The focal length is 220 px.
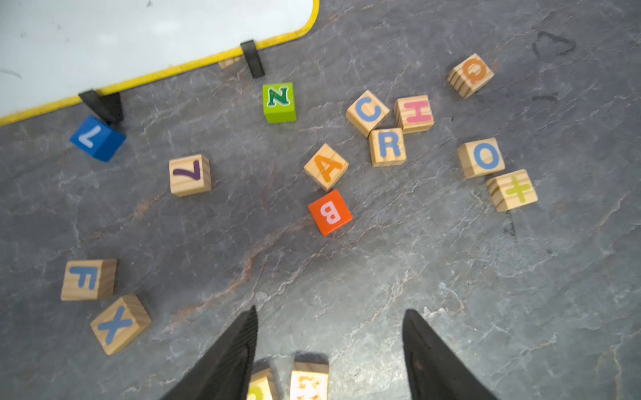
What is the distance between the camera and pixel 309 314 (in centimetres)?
19.4

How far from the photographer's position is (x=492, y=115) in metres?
0.233

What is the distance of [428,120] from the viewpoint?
21.5cm

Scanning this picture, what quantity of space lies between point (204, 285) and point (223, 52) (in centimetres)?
20.7

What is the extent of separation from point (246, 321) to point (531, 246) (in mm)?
254

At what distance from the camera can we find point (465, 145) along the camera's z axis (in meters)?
0.211

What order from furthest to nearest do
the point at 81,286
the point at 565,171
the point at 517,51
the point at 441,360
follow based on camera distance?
the point at 517,51 → the point at 565,171 → the point at 81,286 → the point at 441,360

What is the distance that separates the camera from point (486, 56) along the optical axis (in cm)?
24.6

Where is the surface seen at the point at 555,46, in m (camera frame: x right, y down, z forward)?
(0.262, -0.158, 0.250)

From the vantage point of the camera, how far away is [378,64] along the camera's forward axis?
242 mm

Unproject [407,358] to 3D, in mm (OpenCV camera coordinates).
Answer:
(34, 59, 88)

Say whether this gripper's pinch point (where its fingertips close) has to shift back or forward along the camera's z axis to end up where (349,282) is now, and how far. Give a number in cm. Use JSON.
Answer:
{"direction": "forward", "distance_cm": 10.4}

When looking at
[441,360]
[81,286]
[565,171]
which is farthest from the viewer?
[565,171]

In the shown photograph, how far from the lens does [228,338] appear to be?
2.96 inches

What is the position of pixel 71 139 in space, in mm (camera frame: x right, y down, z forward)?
(-233, -51, 208)

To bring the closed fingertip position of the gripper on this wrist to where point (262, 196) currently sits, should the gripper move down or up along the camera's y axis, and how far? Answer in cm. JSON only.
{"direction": "up", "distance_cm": 5.1}

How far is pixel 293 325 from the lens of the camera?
7.58 inches

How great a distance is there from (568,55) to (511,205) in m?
0.192

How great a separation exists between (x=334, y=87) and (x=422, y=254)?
17.8cm

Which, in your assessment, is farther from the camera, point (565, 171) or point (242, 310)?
point (565, 171)

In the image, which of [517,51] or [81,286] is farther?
[517,51]

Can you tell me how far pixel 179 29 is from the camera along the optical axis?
8.11 inches

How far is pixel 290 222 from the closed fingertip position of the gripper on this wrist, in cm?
12.1

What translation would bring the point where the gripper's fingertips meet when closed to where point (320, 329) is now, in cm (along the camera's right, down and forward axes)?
(-0.1, 5.6, 9.7)

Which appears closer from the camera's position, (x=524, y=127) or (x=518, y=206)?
(x=518, y=206)

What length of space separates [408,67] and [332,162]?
0.136 m

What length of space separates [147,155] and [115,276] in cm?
10.7
